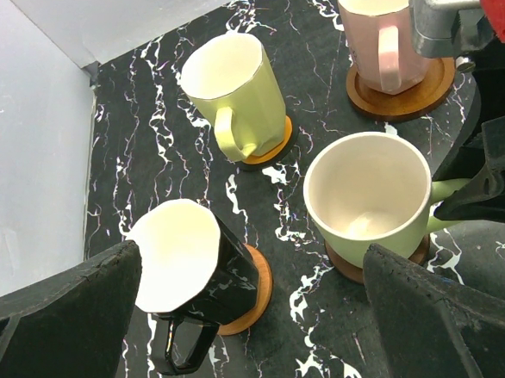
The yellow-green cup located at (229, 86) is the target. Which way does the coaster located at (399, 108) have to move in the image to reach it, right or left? left
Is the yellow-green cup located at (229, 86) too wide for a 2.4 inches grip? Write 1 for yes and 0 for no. 1
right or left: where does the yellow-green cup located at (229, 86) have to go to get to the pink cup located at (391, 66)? right
